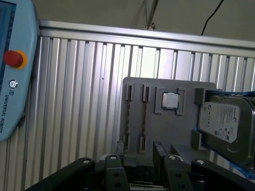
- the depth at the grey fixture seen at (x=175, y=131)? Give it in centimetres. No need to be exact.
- The camera is 35 centimetres from the grey fixture seen at (x=175, y=131).
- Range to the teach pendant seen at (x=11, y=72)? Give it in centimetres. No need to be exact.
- Approximately 31 centimetres.
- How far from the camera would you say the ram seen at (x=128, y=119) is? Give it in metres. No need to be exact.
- Roughly 0.35 metres from the viewpoint.
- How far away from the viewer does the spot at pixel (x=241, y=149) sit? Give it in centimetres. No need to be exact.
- Roughly 22 centimetres.
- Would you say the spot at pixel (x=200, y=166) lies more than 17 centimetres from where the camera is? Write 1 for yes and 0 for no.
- 0
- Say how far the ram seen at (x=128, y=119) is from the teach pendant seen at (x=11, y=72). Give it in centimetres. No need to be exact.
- ~26 centimetres
